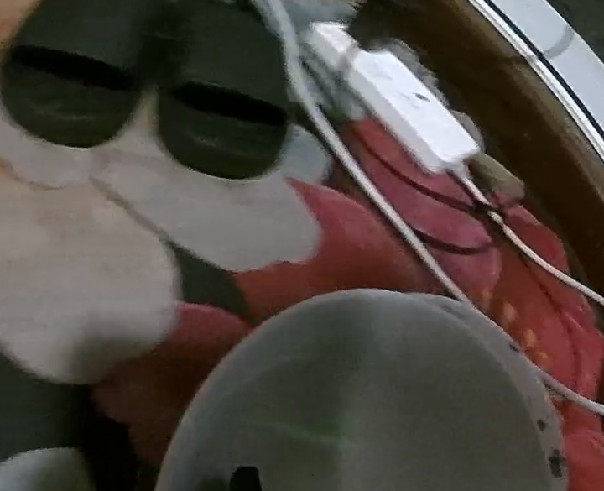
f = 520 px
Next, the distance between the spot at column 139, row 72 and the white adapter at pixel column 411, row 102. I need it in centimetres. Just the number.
26.4
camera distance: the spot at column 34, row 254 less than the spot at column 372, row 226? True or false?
True.
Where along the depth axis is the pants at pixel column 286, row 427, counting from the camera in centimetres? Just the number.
Not in frame.
